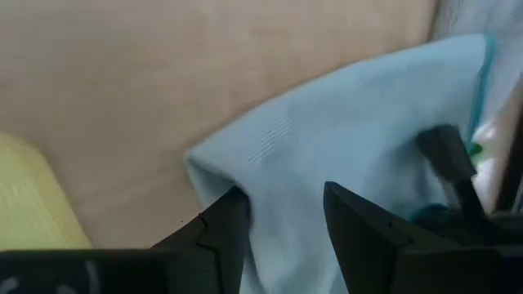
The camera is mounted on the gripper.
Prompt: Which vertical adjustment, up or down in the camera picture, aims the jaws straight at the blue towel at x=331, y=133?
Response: Up.

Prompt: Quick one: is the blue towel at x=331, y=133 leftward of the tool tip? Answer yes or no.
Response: No.

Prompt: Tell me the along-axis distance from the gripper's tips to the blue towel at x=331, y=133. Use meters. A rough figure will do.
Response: Roughly 0.04 meters.

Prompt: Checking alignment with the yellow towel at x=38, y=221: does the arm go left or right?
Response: Left.

